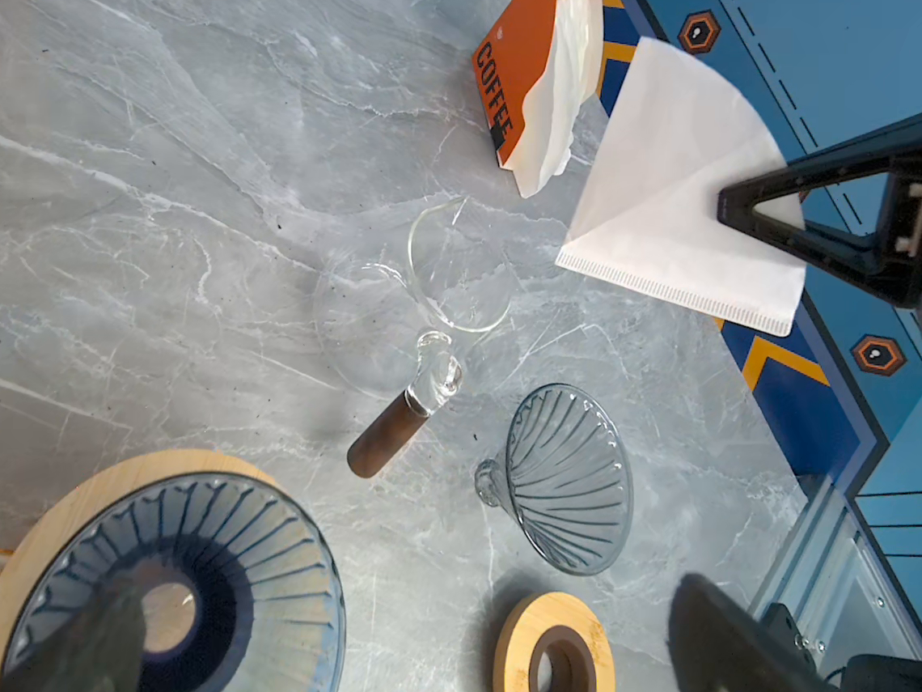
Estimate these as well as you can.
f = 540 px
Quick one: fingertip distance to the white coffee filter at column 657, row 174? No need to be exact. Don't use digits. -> nine inches
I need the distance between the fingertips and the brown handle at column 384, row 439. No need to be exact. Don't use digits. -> nine inches
